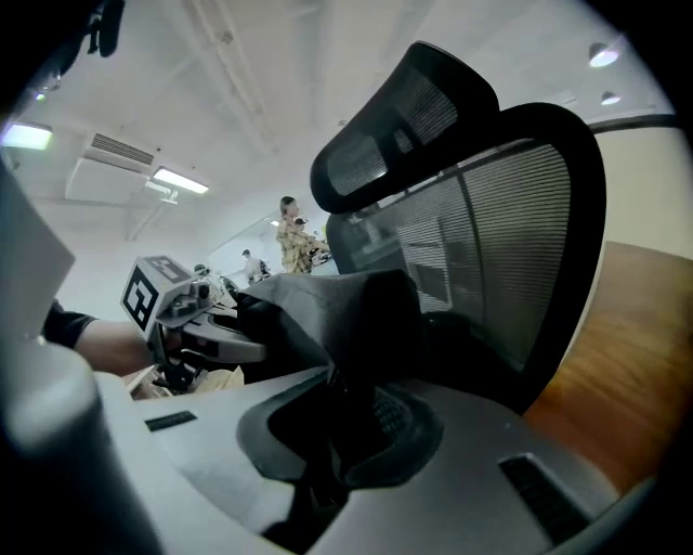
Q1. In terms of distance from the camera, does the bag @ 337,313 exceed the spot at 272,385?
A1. Yes

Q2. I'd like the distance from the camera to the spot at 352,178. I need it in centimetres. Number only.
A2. 29.0

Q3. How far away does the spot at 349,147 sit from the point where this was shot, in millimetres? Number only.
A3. 263

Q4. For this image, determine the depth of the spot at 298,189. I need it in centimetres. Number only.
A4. 367.9

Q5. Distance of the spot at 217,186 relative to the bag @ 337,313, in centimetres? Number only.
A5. 450.3

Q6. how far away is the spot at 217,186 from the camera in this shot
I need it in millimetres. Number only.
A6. 2780

